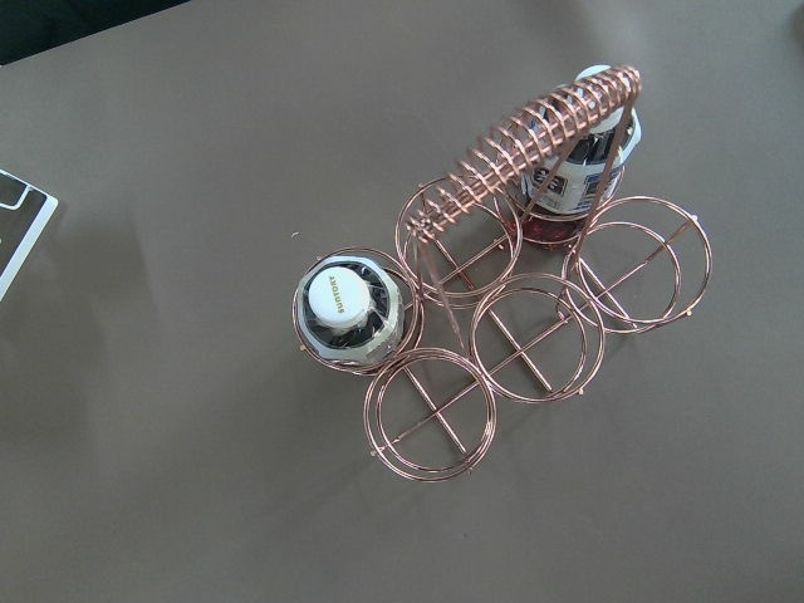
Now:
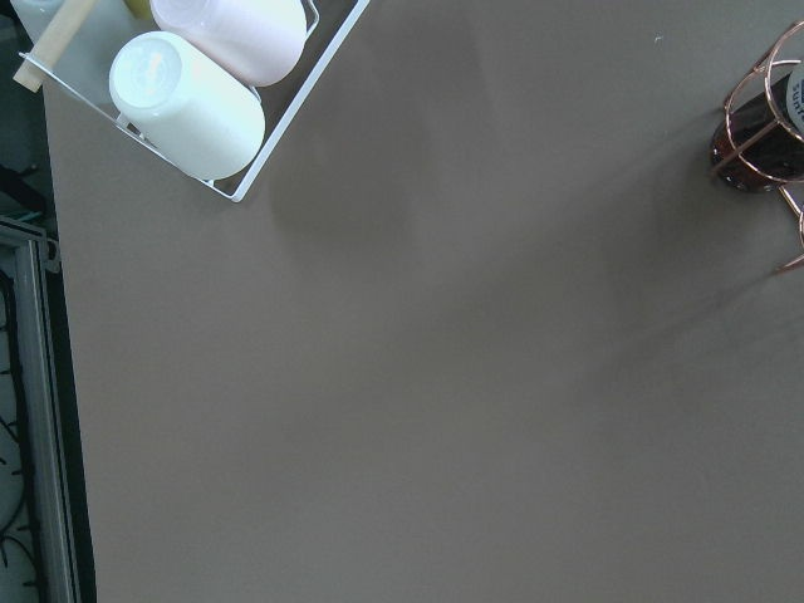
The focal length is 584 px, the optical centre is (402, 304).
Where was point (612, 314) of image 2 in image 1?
[264, 491]
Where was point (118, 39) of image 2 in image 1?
out of view
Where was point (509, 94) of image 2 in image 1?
[171, 294]
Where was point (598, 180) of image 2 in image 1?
[248, 366]
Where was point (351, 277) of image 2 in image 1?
[37, 474]
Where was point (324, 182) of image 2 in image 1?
[14, 387]
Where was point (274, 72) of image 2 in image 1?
out of view
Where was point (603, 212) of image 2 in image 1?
[253, 396]
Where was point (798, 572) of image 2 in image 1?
out of view
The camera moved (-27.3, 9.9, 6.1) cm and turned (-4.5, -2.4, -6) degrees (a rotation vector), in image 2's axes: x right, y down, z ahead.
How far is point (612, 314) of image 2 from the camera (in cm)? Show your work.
Same point in image 1: (264, 491)
Lens distortion: small
Without the rotation = (264, 491) rotated by (4.5, 2.4, 6) degrees = (276, 427)
Shift in x = 276 - 612 = -336 px
Pixels from centre = 276 - 402 = -126 px
Depth = (focal length · move right - pixels from centre · move ahead) / shift = (584 · (-27.3) - (-126) · 6.1) / (-336) = (-15943.2 - (-768.6)) / (-336) = -15174.6 / (-336) = 45.2 cm
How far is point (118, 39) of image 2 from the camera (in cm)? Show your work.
Same point in image 1: out of view, so can't triangulate
Depth by eye ≈ 40.5 cm
